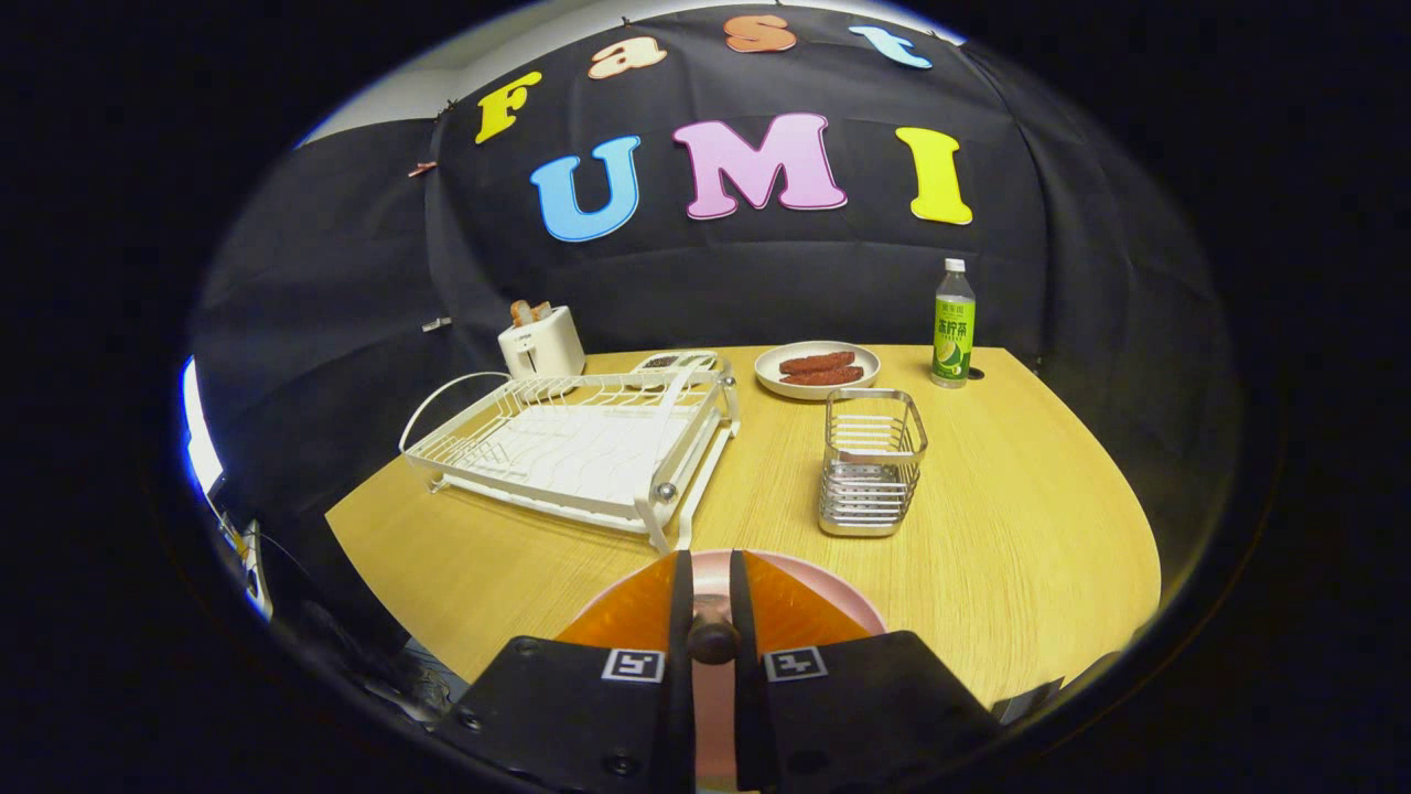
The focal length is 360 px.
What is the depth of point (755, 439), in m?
0.413
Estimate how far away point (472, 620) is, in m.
0.195
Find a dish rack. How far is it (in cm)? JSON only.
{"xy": [585, 448], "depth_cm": 43.5}
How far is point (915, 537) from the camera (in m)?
0.239
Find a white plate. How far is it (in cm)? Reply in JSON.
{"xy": [806, 349], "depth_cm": 60.6}
